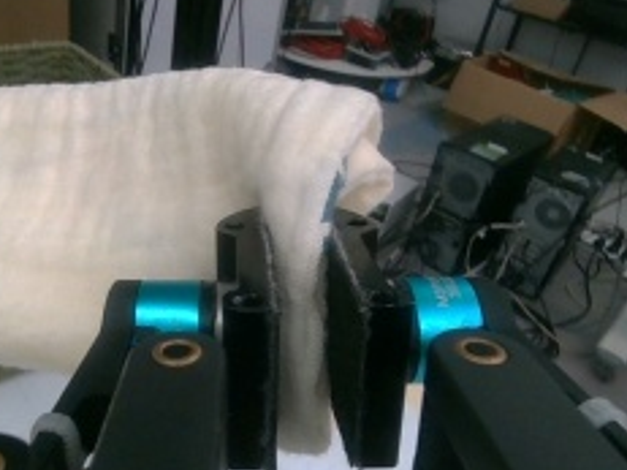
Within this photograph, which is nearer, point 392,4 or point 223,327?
point 223,327

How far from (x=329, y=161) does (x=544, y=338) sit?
160.8 cm

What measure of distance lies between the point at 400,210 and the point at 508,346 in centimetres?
170.2

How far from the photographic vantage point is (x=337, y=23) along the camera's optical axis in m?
3.023

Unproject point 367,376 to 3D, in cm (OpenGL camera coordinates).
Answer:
(0.7, -1.9, -8.1)

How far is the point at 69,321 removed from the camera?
0.466 ft

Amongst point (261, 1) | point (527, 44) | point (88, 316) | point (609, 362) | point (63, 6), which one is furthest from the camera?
point (527, 44)

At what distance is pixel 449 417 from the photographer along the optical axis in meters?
0.068

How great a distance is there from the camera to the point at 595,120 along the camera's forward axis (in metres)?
2.445

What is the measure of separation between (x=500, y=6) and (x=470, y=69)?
0.625 metres

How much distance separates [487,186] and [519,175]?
0.560 feet

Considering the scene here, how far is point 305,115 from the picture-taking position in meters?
0.121

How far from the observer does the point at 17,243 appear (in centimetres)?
14.7

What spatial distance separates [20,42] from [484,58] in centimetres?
200.4

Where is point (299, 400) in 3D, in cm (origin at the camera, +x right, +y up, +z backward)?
(-0.3, -2.7, -9.8)

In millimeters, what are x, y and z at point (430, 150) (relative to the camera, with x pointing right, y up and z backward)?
(474, 350, -2554)

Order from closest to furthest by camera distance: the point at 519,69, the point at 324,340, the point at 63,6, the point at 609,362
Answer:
the point at 324,340 < the point at 609,362 < the point at 63,6 < the point at 519,69

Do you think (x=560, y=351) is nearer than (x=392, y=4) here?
Yes

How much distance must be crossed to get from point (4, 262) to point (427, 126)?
2.747 metres

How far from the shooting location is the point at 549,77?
8.914ft

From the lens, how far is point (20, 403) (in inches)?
13.21

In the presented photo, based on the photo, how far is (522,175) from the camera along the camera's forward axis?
171.6cm
